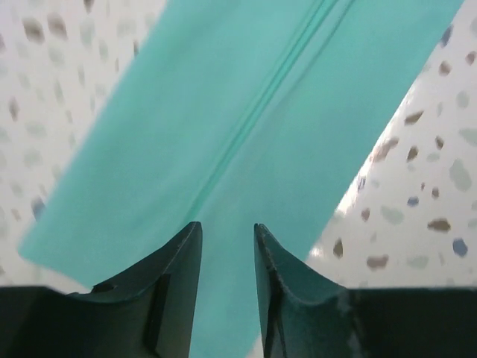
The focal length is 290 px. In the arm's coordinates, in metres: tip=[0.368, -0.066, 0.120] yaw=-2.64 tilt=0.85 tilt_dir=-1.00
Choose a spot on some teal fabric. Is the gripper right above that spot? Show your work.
Teal fabric: pixel (244, 118)
Spot straight below the gripper: (242, 210)
Error right in the image ≈ 0.001 m
Error up in the image ≈ 0.081 m
Image right, in the arm's axes = (cos(yaw), sin(yaw)) = (cos(-2.64), sin(-2.64)) = (-0.877, -0.481)
Image up, in the arm's axes = (-sin(yaw), cos(yaw)) = (0.481, -0.877)
Move = error right × image right + error up × image up = 0.001 × (-0.877, -0.481) + 0.081 × (0.481, -0.877) = (0.038, -0.072) m
Goal = tip + move = (0.368, -0.066) + (0.038, -0.072) = (0.406, -0.138) m
Length of the move = √(0.038² + (-0.072)²) = 0.081 m
Lined up (within 0.02 m)? 0.081 ≥ 0.02, so no
